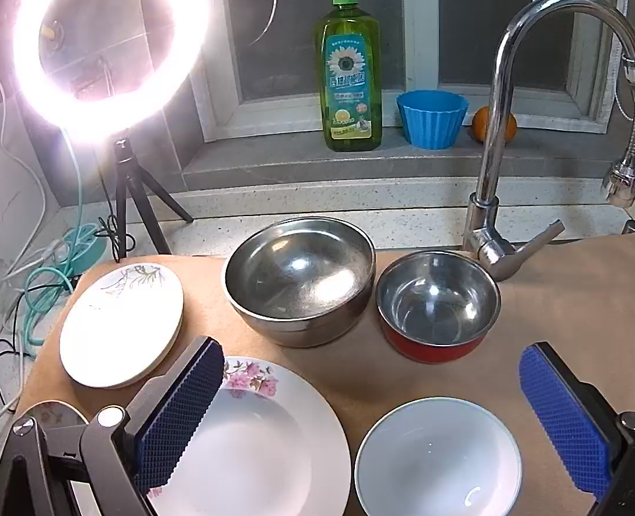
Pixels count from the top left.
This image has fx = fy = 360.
- proximity winner the spot at (508, 11) vs the tan mat @ (601, 314): tan mat @ (601, 314)
- proximity winner the spot at (474, 433) vs the spot at (618, 111): spot at (474, 433)
- proximity winner the spot at (279, 5) vs the spot at (250, 433): spot at (250, 433)
